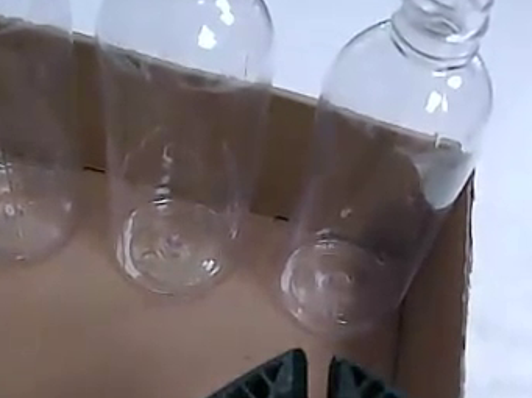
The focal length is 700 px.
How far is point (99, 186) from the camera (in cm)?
25.3
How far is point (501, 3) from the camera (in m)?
0.413
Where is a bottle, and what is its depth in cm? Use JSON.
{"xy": [403, 111], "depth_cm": 16.3}
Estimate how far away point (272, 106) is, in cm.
21.1
